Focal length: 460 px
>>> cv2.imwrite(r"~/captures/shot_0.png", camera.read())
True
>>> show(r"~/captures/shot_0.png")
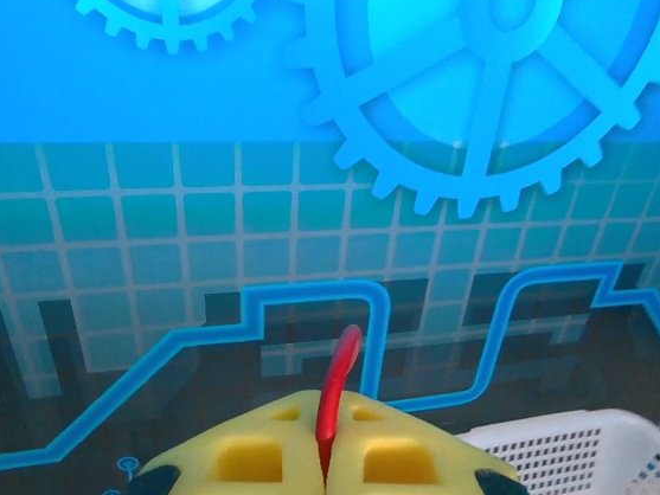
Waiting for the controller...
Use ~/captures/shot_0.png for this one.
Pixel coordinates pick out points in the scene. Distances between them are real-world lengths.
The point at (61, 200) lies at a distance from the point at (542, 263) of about 36.4 cm.
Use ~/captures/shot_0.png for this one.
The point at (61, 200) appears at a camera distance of 27.5 cm.
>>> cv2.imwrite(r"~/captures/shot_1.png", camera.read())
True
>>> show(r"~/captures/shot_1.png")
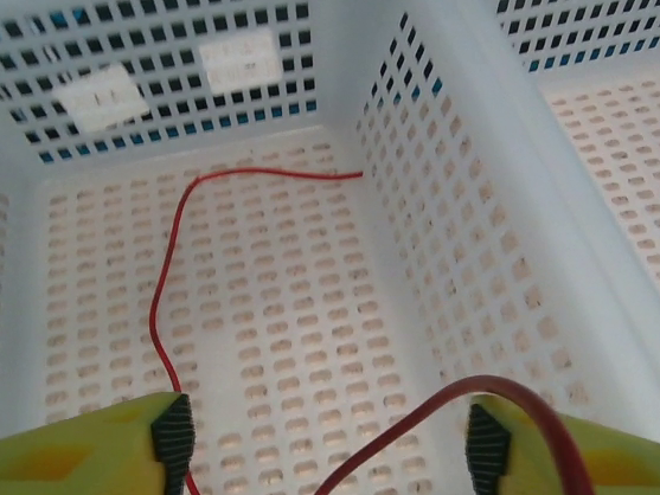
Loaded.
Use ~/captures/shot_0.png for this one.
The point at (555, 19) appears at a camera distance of 29.6 cm.
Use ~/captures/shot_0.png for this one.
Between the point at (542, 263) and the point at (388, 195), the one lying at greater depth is the point at (542, 263).
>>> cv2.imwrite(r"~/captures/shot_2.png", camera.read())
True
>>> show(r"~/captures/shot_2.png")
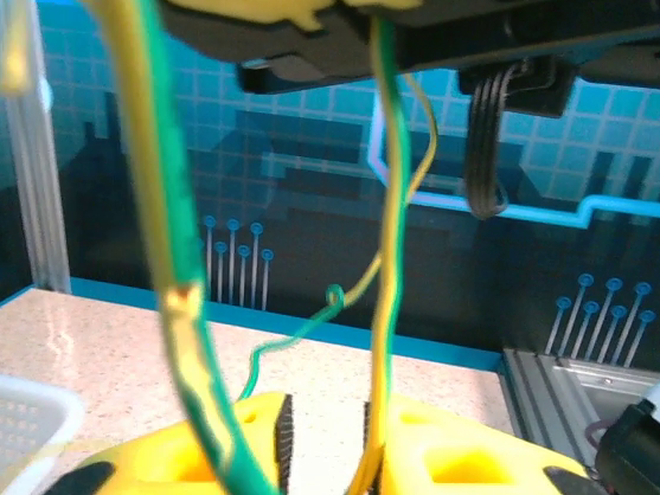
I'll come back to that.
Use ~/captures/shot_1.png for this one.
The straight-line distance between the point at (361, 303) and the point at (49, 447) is 17.7 cm.
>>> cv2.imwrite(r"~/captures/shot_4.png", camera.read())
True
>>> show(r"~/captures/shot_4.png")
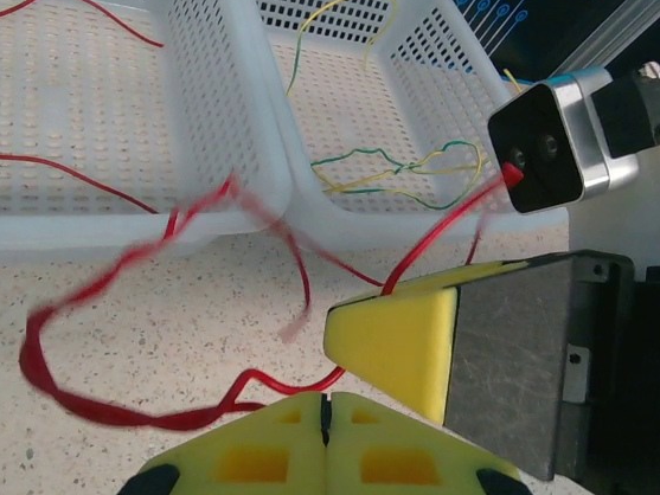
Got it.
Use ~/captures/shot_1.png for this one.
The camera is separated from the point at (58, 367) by 22.1 cm.
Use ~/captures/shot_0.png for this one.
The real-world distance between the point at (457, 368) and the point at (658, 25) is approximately 30.4 cm.
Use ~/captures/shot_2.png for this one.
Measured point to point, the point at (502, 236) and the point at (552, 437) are 25.0 cm apart.
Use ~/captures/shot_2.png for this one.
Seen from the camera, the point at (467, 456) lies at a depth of 7.1 cm.
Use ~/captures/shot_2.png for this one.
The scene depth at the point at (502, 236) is 61.9 cm.
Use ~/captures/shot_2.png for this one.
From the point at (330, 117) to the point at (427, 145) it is 13.0 cm.
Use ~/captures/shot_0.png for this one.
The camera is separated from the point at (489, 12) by 28.4 cm.
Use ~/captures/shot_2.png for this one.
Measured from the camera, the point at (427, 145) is 58.6 cm away.
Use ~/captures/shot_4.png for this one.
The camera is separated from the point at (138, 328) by 30.5 cm.
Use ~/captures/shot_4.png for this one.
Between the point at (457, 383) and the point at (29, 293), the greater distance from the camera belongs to the point at (29, 293).
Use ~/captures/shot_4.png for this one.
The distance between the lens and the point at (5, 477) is 23.9 cm.
